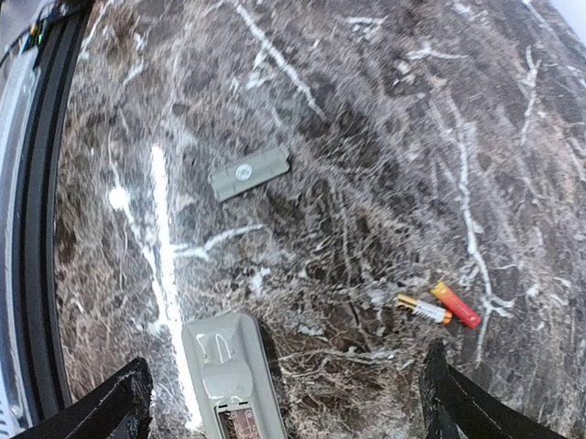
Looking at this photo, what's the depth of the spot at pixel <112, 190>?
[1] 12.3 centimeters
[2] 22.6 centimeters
[2] 22.6 centimeters
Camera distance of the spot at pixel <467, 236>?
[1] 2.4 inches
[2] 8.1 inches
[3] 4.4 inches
[2] 8.1 inches
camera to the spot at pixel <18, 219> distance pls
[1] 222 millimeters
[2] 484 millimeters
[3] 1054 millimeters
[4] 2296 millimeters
[1] 222 millimeters
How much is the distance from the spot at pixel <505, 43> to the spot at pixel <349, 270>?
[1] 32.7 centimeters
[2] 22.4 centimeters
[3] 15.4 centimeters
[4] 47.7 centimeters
[1] 32.7 centimeters
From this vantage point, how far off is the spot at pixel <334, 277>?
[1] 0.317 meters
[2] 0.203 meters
[2] 0.203 meters
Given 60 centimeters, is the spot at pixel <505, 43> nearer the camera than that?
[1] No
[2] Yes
[2] Yes
